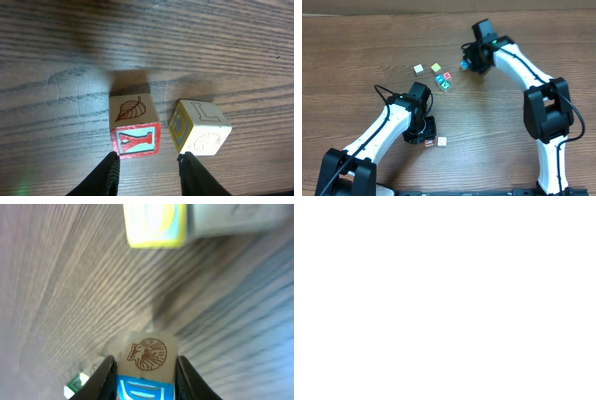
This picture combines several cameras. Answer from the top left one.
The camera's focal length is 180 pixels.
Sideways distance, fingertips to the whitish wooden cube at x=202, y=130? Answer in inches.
1.4 inches to the right
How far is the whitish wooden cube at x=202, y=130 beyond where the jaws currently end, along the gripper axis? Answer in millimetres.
22 millimetres
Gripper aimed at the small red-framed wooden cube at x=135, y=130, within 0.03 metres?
yes
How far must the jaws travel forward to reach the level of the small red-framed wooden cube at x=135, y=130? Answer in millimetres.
13 millimetres
